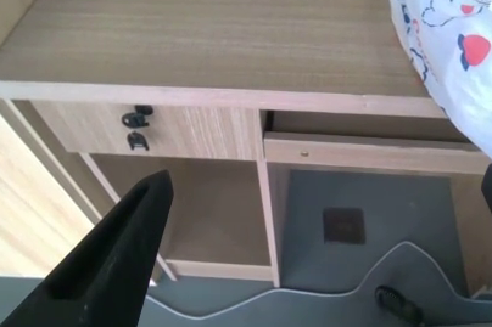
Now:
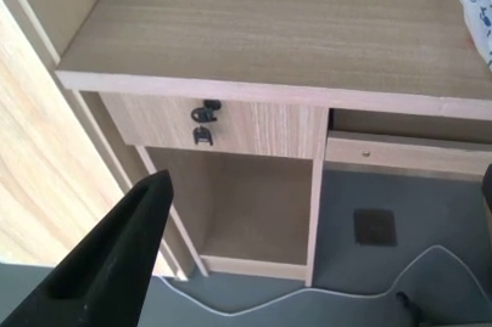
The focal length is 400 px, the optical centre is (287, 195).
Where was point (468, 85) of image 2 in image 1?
[391, 83]
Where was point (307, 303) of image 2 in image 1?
[278, 304]
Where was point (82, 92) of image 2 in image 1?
[14, 101]
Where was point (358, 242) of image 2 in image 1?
[327, 241]
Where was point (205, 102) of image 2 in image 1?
[136, 107]
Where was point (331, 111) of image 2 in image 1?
[268, 112]
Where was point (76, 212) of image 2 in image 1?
[29, 221]
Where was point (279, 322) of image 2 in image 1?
[247, 324]
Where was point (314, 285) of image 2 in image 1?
[283, 285]
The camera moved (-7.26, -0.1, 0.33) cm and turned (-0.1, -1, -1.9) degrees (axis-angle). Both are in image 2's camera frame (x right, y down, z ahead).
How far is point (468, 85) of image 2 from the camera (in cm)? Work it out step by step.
In image 1: (391, 83)
Lens distortion: small
Without the rotation = (391, 83) rotated by (0.1, 1, 1.9) degrees = (402, 85)
Parallax in x = 402 - 468 = -66 px
Pixels from centre = 402 - 287 = 115 px
Depth = (focal length * move right - pixels from centre * move ahead) / parallax = (400 * (-7.26) - 115 * 0.33) / (-66) = (-2904 - 37.95) / (-66) = -2941.95 / (-66) = 44.6 cm
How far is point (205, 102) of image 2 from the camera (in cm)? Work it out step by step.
In image 1: (136, 107)
Lens distortion: small
Without the rotation = (136, 107) rotated by (0.1, 1, 1.9) degrees = (147, 102)
Parallax in x = 147 - 205 = -58 px
Pixels from centre = 147 - 287 = -140 px
Depth = (focal length * move right - pixels from centre * move ahead) / parallax = (400 * (-7.26) - (-140) * 0.33) / (-58) = (-2904 - (-46.2)) / (-58) = -2857.8 / (-58) = 49.3 cm
